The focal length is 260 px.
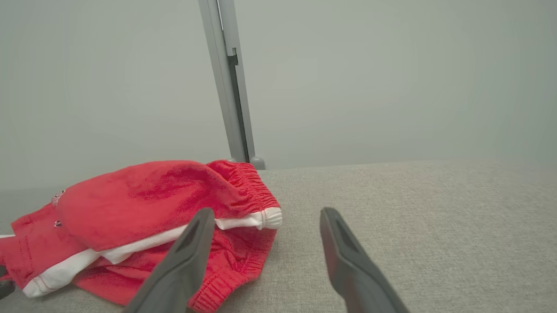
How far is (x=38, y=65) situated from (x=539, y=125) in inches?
47.86

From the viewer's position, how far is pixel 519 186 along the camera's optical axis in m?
0.30

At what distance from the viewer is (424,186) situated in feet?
1.03

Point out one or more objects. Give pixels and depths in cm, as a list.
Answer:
- elastic waistband (219,292): 15.3 cm

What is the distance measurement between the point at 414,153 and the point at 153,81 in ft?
2.20

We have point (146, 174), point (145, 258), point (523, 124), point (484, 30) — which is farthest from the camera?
point (523, 124)

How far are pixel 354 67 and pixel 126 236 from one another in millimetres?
573

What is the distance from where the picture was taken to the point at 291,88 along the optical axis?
64.0 cm

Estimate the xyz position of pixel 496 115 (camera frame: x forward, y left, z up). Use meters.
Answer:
(0.648, -0.507, 0.093)

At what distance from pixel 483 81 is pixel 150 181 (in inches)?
27.97

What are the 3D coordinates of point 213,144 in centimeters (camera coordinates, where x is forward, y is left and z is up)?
(70.9, 17.6, 3.2)

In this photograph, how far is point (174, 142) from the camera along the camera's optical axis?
2.319 feet

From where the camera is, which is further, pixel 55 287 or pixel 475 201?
pixel 475 201

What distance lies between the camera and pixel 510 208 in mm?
266

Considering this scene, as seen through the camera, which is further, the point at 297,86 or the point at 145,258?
the point at 297,86

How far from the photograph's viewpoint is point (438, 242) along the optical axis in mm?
226

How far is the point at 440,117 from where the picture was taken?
65.5 cm

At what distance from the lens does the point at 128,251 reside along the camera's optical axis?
0.18 meters
